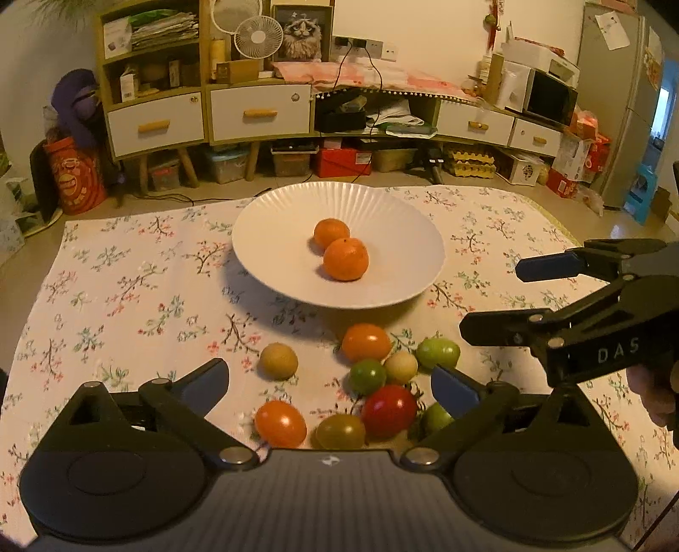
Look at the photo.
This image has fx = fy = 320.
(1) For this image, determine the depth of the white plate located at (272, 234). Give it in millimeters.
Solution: 323 mm
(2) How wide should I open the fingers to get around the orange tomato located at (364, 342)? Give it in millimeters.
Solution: 38 mm
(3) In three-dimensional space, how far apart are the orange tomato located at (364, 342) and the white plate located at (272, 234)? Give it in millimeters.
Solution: 156 mm
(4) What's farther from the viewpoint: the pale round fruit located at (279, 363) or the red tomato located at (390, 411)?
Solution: the pale round fruit
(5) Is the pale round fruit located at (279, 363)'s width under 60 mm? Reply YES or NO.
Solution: YES
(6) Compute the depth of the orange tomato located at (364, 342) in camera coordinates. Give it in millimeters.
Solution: 236 mm
